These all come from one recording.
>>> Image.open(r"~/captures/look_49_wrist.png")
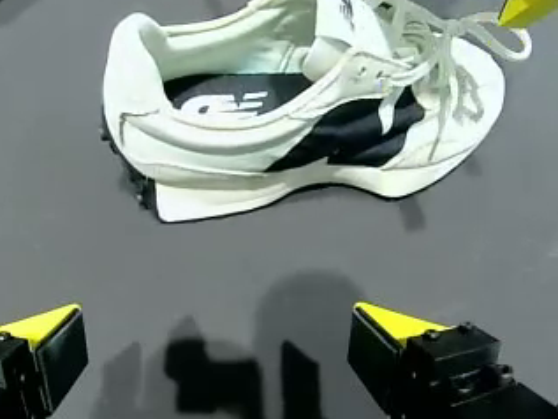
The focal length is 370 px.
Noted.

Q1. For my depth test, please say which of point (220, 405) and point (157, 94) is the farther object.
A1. point (220, 405)

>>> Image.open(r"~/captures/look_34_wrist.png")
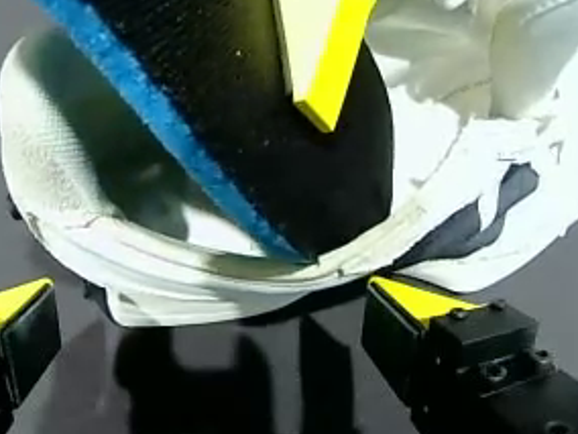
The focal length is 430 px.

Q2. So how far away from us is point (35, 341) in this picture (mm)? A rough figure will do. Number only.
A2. 92

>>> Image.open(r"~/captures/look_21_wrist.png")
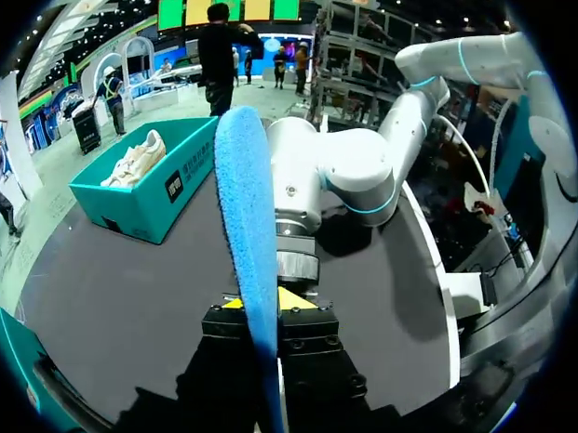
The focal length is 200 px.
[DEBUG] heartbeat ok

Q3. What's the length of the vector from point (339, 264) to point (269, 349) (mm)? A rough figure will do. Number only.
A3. 309

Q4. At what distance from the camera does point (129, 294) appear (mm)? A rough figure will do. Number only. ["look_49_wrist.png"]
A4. 217

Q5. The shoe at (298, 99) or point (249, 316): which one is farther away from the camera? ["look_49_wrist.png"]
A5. point (249, 316)

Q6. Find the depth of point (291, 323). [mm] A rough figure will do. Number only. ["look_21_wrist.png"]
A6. 77

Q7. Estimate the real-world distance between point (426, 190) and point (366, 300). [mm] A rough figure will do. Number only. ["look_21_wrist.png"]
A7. 2287

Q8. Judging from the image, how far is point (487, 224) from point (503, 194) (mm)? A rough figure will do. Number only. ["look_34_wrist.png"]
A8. 12

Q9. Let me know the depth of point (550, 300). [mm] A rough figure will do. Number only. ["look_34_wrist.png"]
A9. 197

